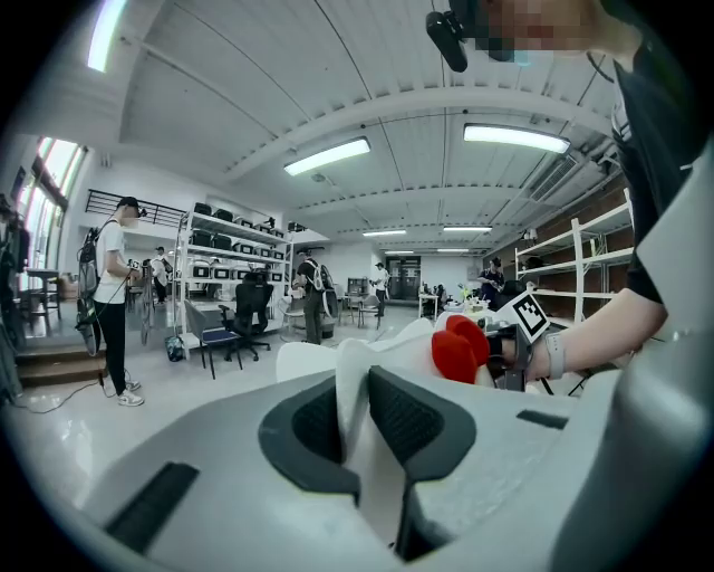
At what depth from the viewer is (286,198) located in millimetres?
3387

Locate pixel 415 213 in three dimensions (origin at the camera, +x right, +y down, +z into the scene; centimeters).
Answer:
(144.7, -180.3, 398.7)

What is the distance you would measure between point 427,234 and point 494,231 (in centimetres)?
216.5

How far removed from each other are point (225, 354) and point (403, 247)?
15.845 ft

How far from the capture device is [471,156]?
180.9 centimetres

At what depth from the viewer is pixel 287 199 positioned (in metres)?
3.464

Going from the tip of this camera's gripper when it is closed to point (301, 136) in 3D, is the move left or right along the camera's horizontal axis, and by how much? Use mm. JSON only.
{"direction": "left", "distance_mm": 684}

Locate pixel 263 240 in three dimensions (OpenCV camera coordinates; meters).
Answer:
(-1.923, -0.894, 3.107)

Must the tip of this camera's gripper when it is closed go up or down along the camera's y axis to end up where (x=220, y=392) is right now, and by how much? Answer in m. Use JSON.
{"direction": "down", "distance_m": 0.966}

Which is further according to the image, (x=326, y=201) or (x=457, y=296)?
(x=457, y=296)

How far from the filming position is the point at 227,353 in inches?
69.17

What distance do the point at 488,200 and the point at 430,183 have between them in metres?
1.434

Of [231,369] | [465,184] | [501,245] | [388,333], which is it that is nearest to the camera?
[231,369]

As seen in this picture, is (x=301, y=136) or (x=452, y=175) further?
(x=452, y=175)

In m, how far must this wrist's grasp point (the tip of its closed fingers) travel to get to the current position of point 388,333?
3.602

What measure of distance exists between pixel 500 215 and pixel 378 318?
398.5 centimetres

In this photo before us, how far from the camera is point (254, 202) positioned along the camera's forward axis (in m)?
3.052

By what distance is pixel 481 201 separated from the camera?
294.0 cm

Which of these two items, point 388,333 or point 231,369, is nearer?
point 231,369

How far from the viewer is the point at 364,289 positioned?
4808mm

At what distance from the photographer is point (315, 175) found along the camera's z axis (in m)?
2.087

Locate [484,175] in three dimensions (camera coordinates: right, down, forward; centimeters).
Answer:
(210.1, -181.6, 213.3)

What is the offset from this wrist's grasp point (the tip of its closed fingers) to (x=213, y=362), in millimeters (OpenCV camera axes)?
(-1805, 912, 1490)

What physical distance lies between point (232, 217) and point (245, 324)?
173.8cm

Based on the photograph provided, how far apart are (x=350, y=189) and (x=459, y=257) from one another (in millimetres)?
3720

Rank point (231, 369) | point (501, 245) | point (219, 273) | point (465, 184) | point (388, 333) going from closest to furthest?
point (231, 369) → point (219, 273) → point (465, 184) → point (388, 333) → point (501, 245)

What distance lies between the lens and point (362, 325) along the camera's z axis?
3.994 metres
